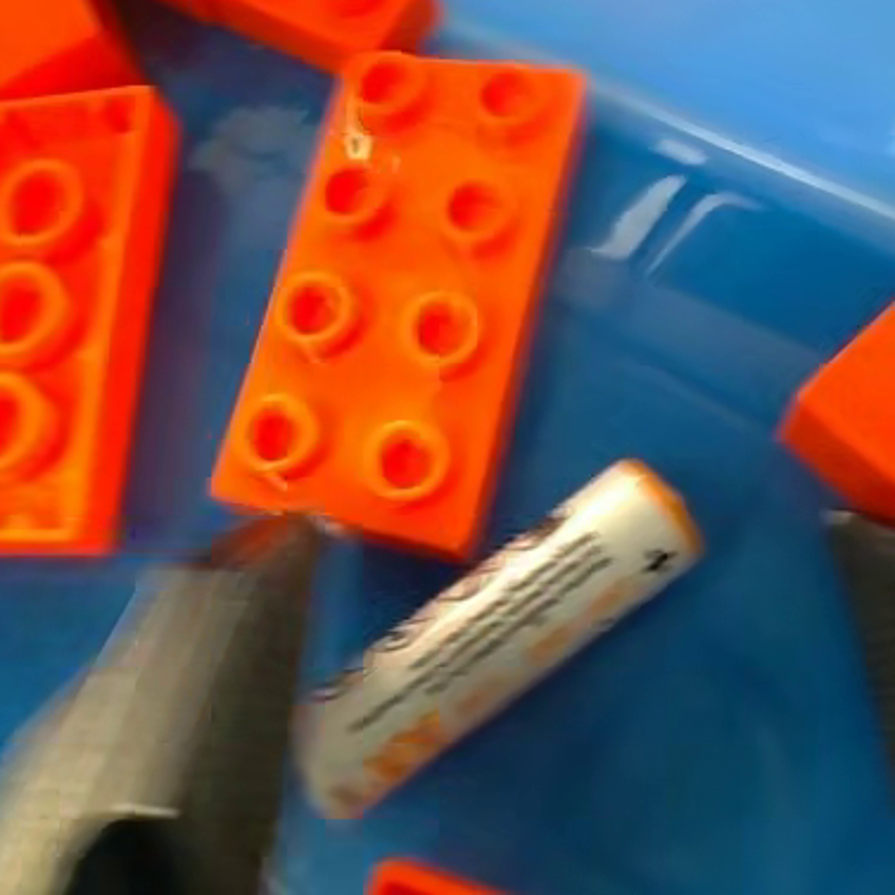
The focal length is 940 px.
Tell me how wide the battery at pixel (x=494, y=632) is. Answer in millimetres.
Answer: 14 millimetres.
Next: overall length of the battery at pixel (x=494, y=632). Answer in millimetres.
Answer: 51 millimetres.
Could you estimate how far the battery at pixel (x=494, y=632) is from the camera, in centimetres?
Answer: 9.9 centimetres.
